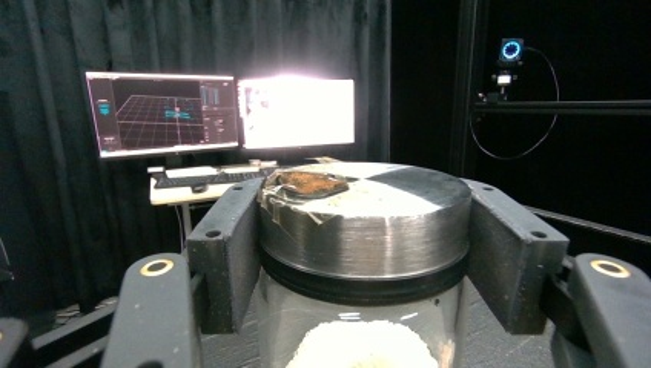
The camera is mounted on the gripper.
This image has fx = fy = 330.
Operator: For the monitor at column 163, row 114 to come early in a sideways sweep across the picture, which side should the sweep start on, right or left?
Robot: Left.
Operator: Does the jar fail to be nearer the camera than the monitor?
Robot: No.
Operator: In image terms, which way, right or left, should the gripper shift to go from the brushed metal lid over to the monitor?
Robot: Left.
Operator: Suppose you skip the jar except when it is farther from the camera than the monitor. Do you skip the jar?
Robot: Yes.
